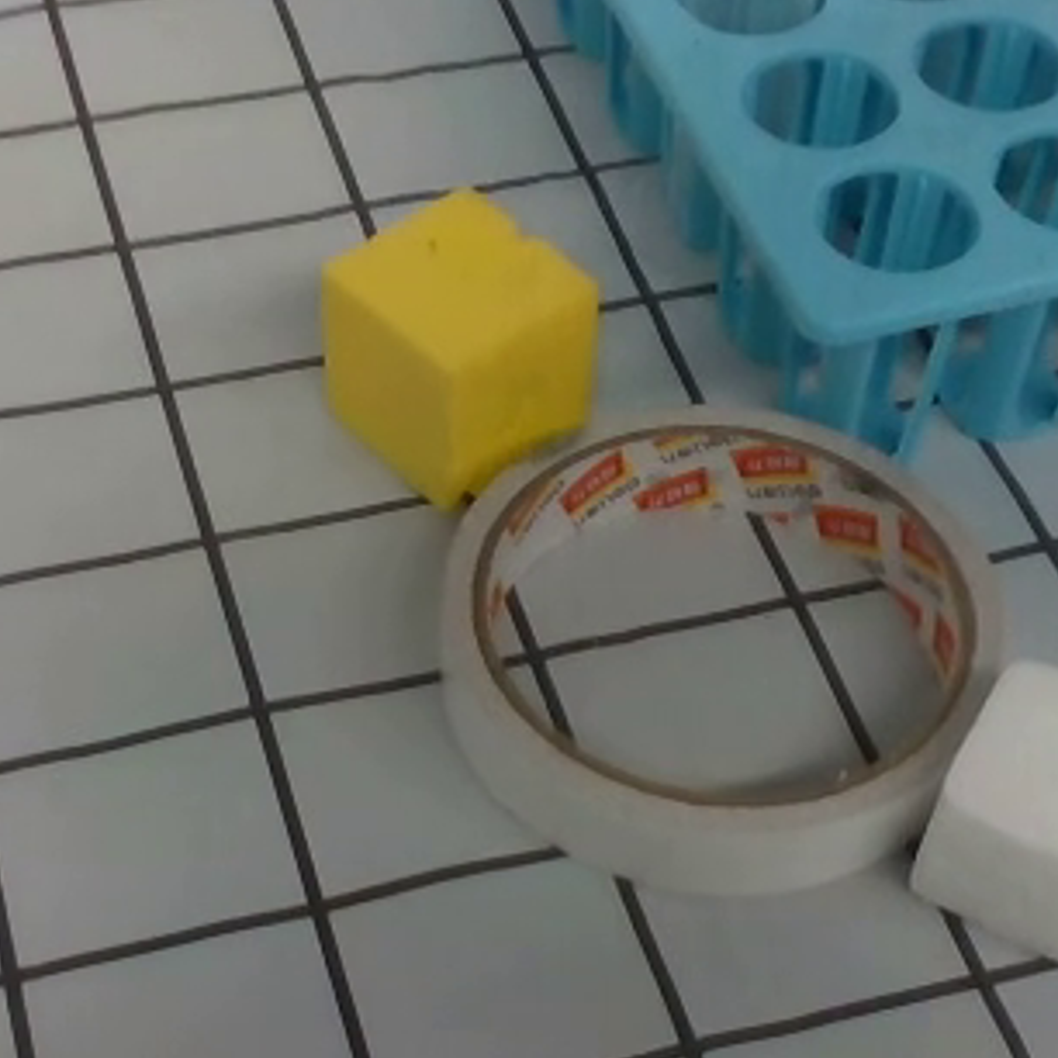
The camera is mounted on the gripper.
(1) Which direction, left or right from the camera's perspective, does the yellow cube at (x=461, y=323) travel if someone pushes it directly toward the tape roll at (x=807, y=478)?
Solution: Right
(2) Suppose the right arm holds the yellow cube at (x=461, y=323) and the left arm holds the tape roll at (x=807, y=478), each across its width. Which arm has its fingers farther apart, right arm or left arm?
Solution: Left arm
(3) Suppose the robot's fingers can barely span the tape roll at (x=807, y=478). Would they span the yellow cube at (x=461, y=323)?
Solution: Yes
